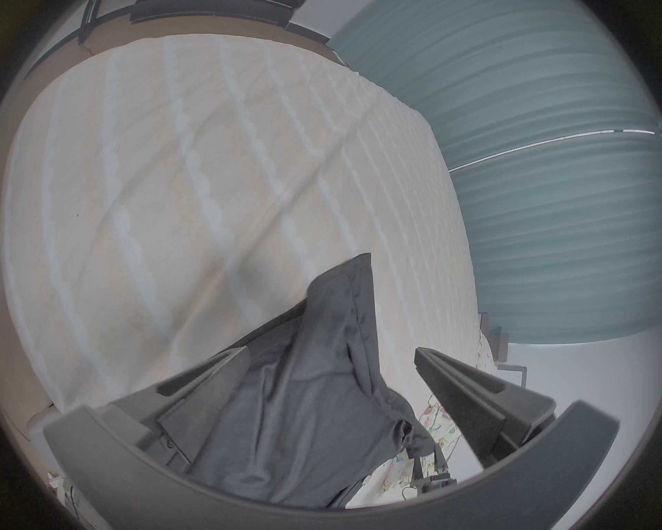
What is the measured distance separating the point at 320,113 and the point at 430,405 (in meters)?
0.74

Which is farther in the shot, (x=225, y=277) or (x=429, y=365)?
(x=225, y=277)

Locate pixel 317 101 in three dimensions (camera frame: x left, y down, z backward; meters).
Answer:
(0.021, -0.269, -0.231)

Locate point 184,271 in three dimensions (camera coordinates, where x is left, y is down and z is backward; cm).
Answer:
(11.7, 0.5, -12.0)

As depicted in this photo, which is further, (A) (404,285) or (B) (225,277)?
(A) (404,285)

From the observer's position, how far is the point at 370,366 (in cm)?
22.3

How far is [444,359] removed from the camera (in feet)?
0.22

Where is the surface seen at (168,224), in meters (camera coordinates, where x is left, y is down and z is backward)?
(0.132, -0.033, -0.113)

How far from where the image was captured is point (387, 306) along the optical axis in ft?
0.92

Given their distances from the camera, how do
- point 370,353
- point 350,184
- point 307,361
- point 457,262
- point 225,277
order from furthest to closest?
point 457,262, point 350,184, point 370,353, point 307,361, point 225,277

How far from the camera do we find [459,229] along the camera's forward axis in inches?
30.09

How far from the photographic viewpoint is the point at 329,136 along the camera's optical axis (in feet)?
0.78

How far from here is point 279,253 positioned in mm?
175

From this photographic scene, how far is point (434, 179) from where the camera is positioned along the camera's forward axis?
582 millimetres

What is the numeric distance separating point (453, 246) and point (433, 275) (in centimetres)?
30.1

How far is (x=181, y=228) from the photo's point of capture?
12.0 cm

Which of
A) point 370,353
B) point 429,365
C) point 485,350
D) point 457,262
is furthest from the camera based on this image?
point 485,350

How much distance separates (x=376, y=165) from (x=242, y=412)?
16.34 inches

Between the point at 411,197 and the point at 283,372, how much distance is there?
1.431 feet

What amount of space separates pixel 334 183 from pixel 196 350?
0.25 meters

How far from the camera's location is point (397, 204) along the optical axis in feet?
1.12

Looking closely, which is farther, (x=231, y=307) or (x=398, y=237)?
(x=398, y=237)

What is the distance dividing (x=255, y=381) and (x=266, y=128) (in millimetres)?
272
